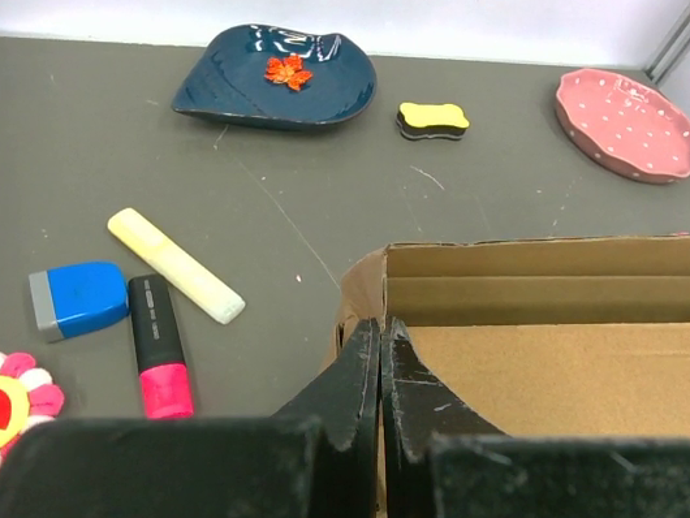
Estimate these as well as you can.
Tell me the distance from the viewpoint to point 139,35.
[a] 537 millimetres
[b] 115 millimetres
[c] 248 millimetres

a

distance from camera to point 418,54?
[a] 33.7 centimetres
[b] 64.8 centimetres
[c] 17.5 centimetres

b

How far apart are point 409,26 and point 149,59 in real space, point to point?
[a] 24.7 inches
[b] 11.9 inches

b

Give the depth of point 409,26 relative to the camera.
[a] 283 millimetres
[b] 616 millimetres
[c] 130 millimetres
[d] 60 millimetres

b

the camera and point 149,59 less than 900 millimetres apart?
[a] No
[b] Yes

b

